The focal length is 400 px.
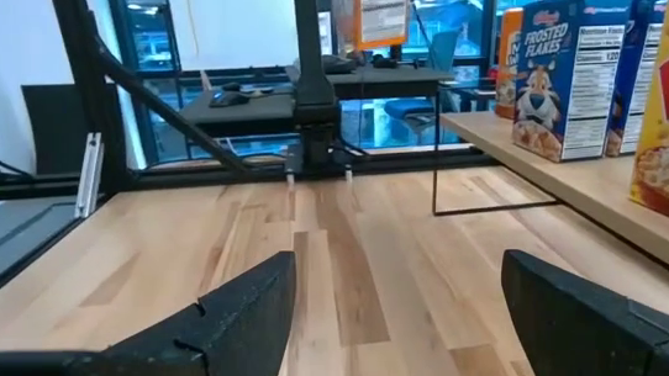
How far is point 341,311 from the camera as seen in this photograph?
383mm

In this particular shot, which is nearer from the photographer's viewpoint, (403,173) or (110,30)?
(403,173)

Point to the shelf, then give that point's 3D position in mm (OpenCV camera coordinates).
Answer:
(580,185), at (166, -2, 257)

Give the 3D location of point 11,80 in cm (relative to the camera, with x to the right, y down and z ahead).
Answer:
(-229.1, -76.2, 303.2)

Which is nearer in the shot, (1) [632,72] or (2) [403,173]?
(1) [632,72]

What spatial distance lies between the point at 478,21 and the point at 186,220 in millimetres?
3394

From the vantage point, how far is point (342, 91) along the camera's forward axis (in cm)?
109.1

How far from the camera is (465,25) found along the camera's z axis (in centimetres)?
332.0

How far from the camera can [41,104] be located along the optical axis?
10.281ft

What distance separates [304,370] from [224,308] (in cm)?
27.2

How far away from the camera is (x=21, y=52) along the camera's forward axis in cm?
306.8

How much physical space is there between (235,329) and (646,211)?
244 millimetres

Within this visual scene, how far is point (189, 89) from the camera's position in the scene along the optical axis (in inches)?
127.97

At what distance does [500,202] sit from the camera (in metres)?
0.607

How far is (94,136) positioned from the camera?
0.698 meters

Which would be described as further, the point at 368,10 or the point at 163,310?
the point at 163,310

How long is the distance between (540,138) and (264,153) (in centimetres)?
66.1

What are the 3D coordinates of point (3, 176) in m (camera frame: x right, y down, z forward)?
(-0.589, -0.019, 0.755)
